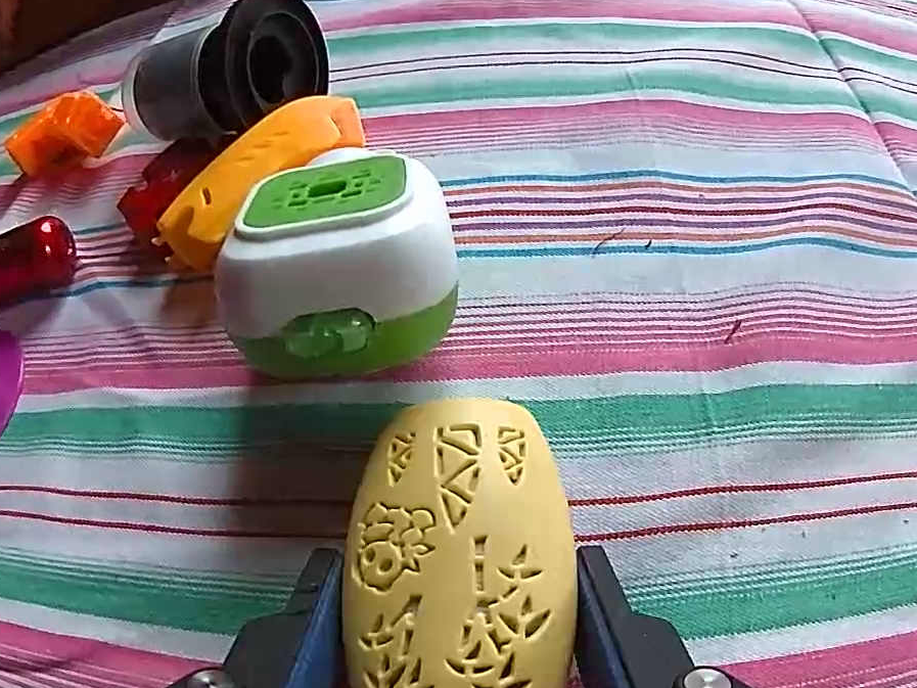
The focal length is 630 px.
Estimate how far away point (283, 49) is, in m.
0.186
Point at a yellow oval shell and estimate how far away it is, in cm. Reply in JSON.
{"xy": [461, 586], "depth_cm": 9.8}
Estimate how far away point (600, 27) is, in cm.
22.4
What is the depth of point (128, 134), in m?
0.223
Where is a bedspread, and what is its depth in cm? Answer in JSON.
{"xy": [734, 152], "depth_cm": 18.1}
